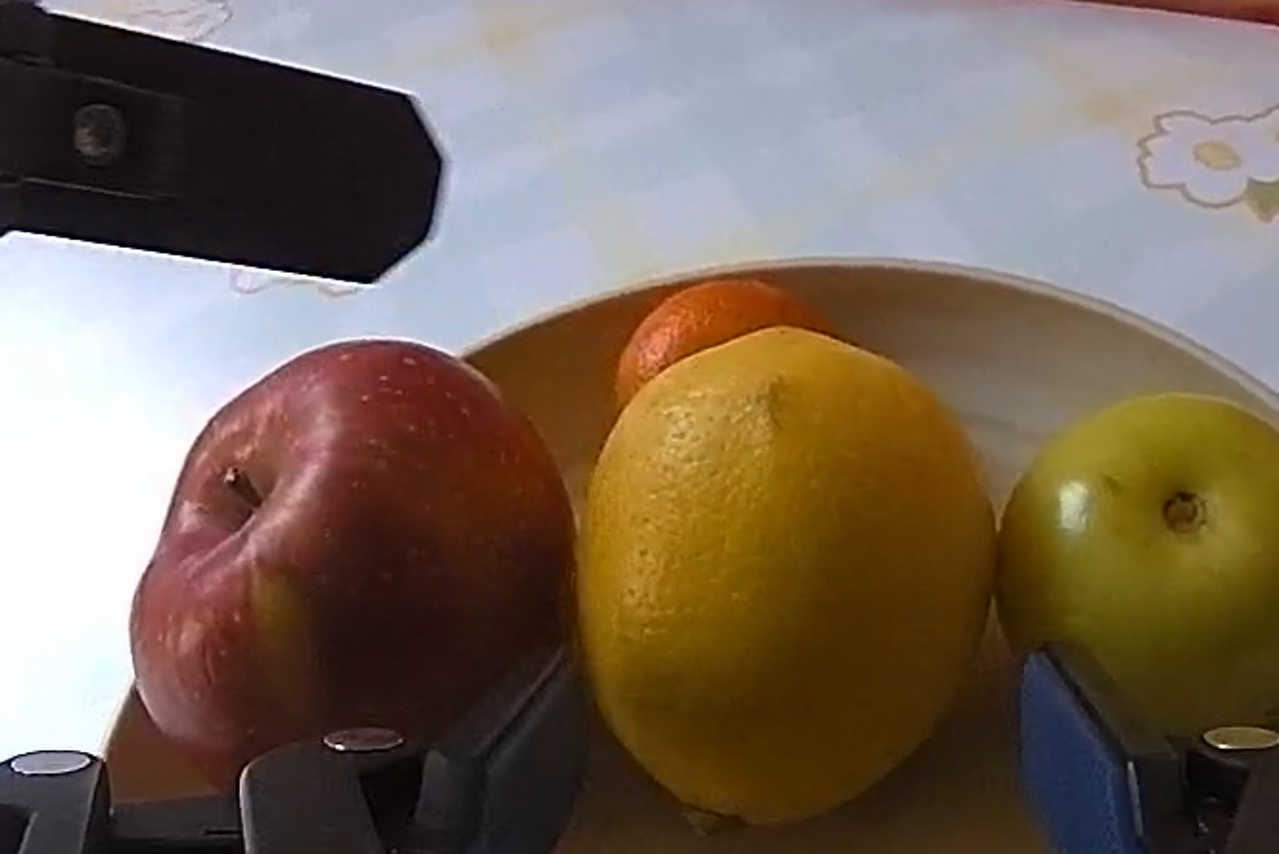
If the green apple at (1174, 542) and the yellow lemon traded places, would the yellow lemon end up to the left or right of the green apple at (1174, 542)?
right
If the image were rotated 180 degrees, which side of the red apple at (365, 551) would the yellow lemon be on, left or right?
left
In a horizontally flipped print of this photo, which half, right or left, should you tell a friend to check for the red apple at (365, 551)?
right
